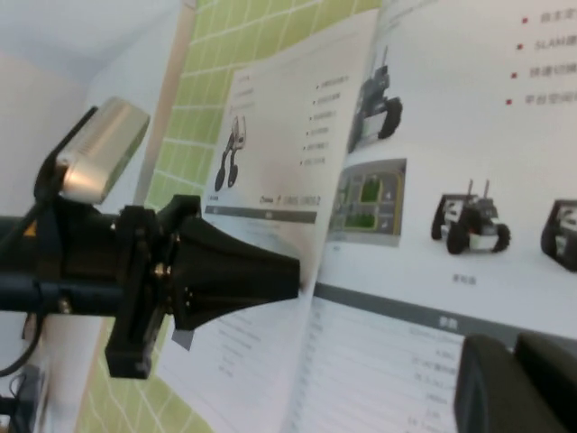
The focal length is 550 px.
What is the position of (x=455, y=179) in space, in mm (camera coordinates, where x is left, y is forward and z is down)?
(-67, 217, -20)

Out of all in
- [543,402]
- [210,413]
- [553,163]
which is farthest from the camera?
[210,413]

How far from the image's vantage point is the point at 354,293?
249mm

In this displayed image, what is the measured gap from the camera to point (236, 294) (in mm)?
306

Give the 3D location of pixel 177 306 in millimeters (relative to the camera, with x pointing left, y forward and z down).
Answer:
(61, 305, 43)

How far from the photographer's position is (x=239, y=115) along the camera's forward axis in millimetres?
407

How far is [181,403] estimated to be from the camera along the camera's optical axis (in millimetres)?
392

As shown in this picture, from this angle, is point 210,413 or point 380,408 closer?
point 380,408

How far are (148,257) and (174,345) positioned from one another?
142mm

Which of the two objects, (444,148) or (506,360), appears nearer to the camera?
(506,360)

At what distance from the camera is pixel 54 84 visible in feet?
3.355

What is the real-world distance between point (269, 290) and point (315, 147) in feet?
0.283

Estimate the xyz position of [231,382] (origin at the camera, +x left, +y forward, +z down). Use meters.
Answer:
(0.035, 0.343, 0.095)

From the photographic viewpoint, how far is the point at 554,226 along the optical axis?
184mm

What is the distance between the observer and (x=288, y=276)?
0.988ft

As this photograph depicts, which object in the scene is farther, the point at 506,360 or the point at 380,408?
the point at 380,408

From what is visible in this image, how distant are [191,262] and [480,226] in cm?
15.8

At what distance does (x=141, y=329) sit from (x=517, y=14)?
0.220 m

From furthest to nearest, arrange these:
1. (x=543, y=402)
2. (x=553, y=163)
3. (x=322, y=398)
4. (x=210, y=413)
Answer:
(x=210, y=413), (x=322, y=398), (x=553, y=163), (x=543, y=402)

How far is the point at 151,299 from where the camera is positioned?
0.296 m

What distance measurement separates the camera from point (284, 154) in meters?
0.342

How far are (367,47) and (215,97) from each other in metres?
0.212

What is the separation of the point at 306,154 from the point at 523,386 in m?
0.242
